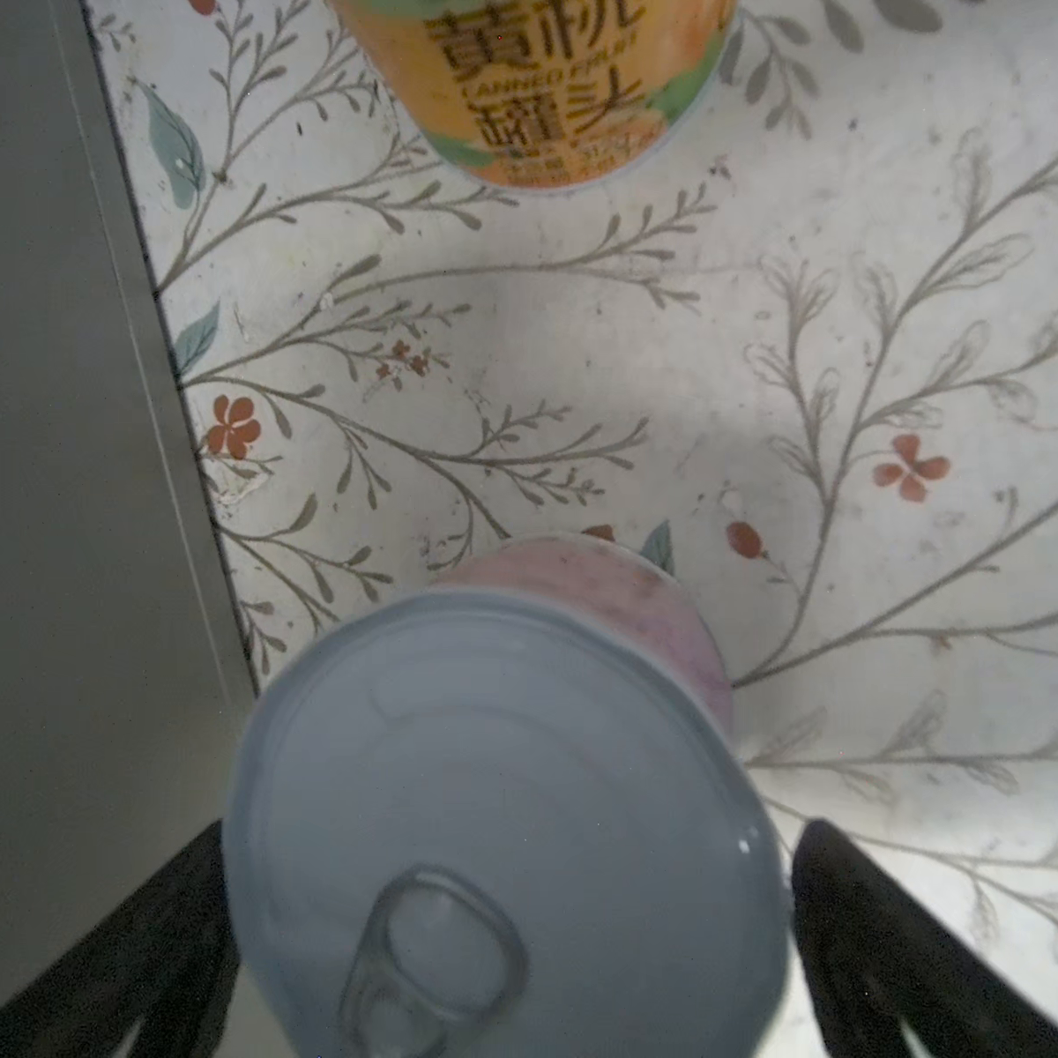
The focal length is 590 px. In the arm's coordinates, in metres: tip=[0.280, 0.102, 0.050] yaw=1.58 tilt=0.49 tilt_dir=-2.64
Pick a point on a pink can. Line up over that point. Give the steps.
Pink can: pixel (505, 761)
Where the gripper would land: (518, 854)
Offset right in the picture ~ 0.003 m
Offset up in the picture ~ 0.022 m
Picture right, in the arm's axes = (cos(yaw), sin(yaw)) = (cos(1.58), sin(1.58)) = (-0.009, 1.000)
Picture up, in the arm's axes = (-sin(yaw), cos(yaw)) = (-1.000, -0.009)
Move = offset right * picture right + offset up * picture up = 0.003 * (-0.009, 1.000) + 0.022 * (-1.000, -0.009) = (-0.022, 0.003) m
Target = tip + move = (0.280, 0.102) + (-0.022, 0.003) = (0.258, 0.105) m
Distance to move = sqrt((-0.022)**2 + 0.003**2) = 0.022 m
Lined up before moving (within 0.02 m)? 0.022 >= 0.02, so no
